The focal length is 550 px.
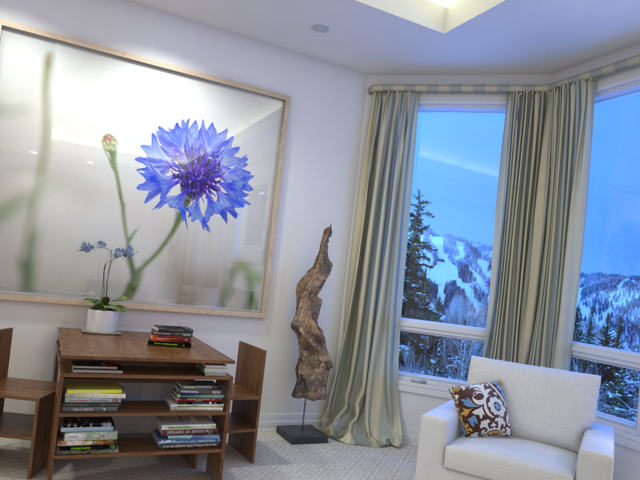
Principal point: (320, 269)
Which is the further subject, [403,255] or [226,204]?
[403,255]

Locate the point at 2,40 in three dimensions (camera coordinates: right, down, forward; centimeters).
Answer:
(-167, -121, 291)

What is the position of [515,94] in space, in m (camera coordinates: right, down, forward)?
(1.27, -1.14, 3.61)

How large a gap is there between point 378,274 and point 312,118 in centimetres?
114

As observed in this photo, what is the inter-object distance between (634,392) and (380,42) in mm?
2436

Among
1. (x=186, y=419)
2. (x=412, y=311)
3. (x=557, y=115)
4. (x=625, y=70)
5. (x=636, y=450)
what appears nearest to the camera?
(x=186, y=419)

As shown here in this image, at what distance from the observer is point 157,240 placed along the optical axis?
330 centimetres

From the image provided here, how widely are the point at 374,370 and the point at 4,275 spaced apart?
2.28 m

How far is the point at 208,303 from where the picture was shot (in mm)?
3449

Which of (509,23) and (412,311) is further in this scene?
(412,311)

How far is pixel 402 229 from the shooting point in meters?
3.75

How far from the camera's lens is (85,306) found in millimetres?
3145

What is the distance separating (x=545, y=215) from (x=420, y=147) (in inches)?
38.1

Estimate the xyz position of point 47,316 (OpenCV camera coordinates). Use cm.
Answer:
(-150, 26, 306)

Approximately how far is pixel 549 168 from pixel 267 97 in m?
1.83

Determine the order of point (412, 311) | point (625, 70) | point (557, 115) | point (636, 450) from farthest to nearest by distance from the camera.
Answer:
point (412, 311)
point (557, 115)
point (625, 70)
point (636, 450)

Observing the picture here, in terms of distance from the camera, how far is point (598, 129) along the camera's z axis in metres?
3.30

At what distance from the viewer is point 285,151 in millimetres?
3655

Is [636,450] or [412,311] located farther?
[412,311]

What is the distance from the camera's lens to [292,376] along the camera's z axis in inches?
147

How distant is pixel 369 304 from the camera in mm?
3797

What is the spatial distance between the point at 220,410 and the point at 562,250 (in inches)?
85.7

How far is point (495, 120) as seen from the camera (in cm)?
372
